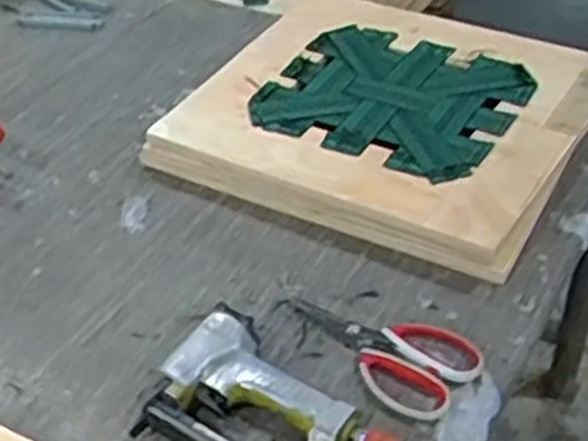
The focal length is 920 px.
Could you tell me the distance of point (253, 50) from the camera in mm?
1155

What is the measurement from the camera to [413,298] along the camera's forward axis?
885mm

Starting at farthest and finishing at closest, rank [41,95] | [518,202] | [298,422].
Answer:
[41,95]
[518,202]
[298,422]

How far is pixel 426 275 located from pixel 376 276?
0.161ft

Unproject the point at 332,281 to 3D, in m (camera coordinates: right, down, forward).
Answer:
(0.039, 0.061, 0.912)

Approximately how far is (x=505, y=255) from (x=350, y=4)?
0.472 m

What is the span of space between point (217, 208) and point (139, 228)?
86mm

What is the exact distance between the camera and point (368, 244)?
94.9 centimetres

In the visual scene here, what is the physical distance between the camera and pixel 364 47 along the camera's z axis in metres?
1.160

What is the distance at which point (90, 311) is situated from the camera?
2.919 ft

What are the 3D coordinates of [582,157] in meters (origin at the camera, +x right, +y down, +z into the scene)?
(0.322, -0.070, 1.030)

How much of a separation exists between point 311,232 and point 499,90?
0.292 meters

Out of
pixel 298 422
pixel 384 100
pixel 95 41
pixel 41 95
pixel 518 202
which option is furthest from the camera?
pixel 95 41

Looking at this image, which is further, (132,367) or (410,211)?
(410,211)

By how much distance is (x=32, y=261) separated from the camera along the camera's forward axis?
0.954m

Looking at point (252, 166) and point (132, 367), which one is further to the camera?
point (252, 166)

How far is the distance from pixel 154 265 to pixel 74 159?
23.2 cm

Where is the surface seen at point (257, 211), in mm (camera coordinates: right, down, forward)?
(-40, -10, 1008)

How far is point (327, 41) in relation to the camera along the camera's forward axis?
1167 millimetres

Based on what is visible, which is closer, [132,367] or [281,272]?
[132,367]

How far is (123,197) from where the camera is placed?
3.398 ft

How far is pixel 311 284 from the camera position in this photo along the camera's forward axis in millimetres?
905

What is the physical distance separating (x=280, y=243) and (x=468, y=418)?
0.944 ft
